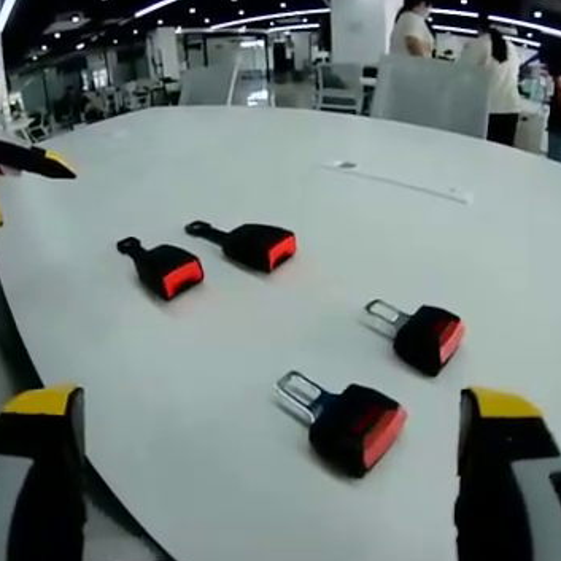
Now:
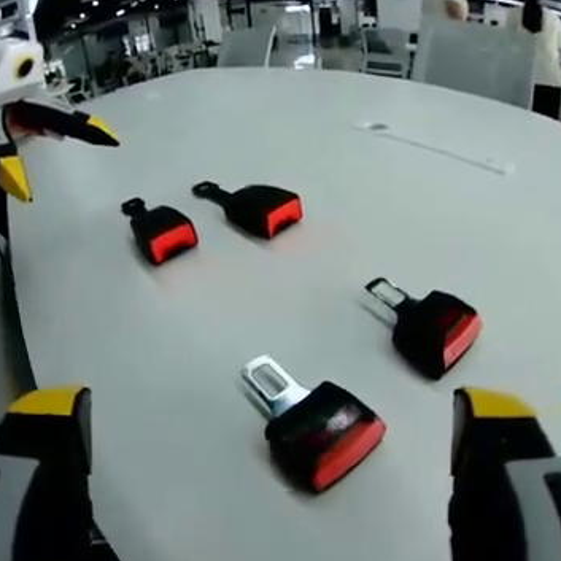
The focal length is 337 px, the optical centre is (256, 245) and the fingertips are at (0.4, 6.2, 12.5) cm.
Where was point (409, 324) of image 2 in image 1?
[406, 335]
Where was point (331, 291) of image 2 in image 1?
[332, 314]
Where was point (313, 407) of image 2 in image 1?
[347, 406]
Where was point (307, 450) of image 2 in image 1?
[351, 437]
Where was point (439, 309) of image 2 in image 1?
[430, 320]
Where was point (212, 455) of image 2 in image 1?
[260, 460]
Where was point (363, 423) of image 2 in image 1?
[391, 413]
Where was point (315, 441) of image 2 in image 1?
[356, 429]
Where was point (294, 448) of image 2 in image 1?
[340, 439]
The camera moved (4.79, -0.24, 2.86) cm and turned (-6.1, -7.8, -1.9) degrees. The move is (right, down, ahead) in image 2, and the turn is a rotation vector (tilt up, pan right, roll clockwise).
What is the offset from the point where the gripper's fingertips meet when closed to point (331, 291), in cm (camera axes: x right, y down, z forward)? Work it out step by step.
Match in image 1: (332, 314)
Lens distortion: small
Without the rotation = (332, 314) rotated by (6.1, 7.8, 1.9) degrees = (379, 283)
Parallax in x = 379 - 331 = 48 px
Pixels from centre = 379 - 256 = 123 px
Depth = (focal length × move right - pixels from centre × move ahead) / parallax = (337 × 4.79 - 123 × 2.86) / 48 = (1614.23 - 351.78) / 48 = 1262.45 / 48 = 26.3 cm
Right of the camera ≈ 6.0 cm
Down from the camera ≈ 3.7 cm
From the fingertips = (right, down, depth) - fingertips = (6.0, 3.7, 26.3) - (0.4, 6.2, 12.5) = (5.6, -2.5, 13.8) cm
If I closed now, would that point be between the fingertips? no
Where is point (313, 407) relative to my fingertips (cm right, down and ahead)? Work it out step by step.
Match in image 1: (347, 406)
Lens distortion: large, but it mostly cancels out here
Without the rotation = (347, 406) rotated by (6.1, 7.8, 1.9) degrees = (388, 374)
Parallax in x = 388 - 313 = 75 px
Pixels from centre = 388 - 256 = 132 px
Depth = (focal length × move right - pixels from centre × move ahead) / parallax = (337 × 4.79 - 132 × 2.86) / 75 = (1614.23 - 377.52) / 75 = 1236.71 / 75 = 16.5 cm
Right of the camera ≈ 3.1 cm
Down from the camera ≈ 8.8 cm
From the fingertips = (right, down, depth) - fingertips = (3.1, 8.8, 16.5) - (0.4, 6.2, 12.5) = (2.7, 2.6, 4.0) cm
If I closed now, would that point be between the fingertips? no
